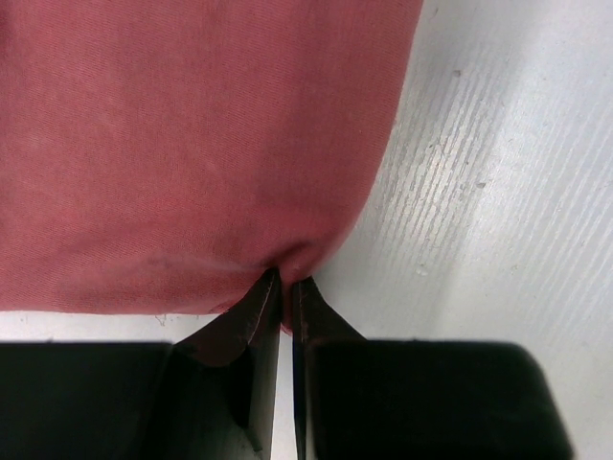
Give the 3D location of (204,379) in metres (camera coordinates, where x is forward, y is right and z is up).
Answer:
(0.052, -0.014, -0.020)

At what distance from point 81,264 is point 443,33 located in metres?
0.155

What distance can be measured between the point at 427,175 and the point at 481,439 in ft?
0.376

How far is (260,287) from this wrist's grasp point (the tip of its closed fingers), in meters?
0.029

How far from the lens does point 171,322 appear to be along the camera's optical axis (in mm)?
163

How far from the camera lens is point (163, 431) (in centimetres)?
4.1

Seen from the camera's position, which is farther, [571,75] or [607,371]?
[607,371]

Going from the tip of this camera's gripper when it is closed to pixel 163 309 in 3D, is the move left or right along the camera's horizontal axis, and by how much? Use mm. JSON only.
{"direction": "left", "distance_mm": 52}

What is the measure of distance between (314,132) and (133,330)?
0.118m

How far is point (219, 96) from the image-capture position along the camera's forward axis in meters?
0.123

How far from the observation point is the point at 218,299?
0.495ft

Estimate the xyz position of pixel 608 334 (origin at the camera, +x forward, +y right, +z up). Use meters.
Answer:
(0.148, 0.123, -0.040)

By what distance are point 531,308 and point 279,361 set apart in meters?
0.106

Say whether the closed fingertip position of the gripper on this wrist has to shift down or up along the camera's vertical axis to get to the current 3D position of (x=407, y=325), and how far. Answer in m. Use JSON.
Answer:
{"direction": "down", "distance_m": 0.020}

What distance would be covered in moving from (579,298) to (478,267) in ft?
0.139

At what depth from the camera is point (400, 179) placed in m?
0.134

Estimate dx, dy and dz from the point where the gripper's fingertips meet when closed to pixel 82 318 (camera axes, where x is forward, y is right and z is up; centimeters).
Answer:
(1.8, -9.4, -2.0)

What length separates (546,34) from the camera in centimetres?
11.5

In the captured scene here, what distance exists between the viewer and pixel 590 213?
0.133 metres

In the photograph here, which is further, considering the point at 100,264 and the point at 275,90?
the point at 100,264

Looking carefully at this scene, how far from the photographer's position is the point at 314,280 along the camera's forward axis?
14.5 centimetres

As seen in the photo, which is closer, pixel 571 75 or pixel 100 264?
pixel 571 75

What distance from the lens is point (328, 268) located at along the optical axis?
148 millimetres

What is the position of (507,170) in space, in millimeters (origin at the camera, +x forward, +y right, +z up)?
(130, 72, 23)

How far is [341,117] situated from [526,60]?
0.200 feet
